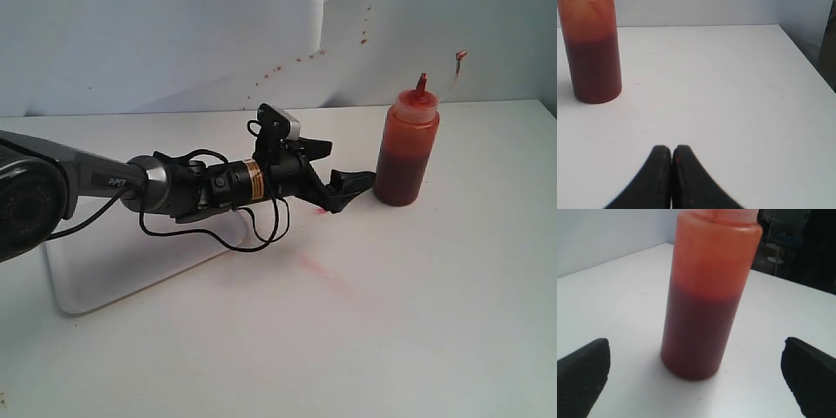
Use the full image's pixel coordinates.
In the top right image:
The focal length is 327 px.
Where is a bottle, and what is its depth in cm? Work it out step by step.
Location: (590, 48)
Endpoints: (561, 29), (616, 21)
Size in pixels = sqrt((616 - 561)^2 + (29 - 21)^2) = 56 px
True size ≈ 7.3 cm
Depth = focal length * true size / size in pixels = 327 * 7.3 / 56 = 42.6 cm
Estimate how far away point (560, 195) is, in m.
0.33
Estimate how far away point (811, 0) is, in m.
0.66
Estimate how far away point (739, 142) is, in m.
0.40
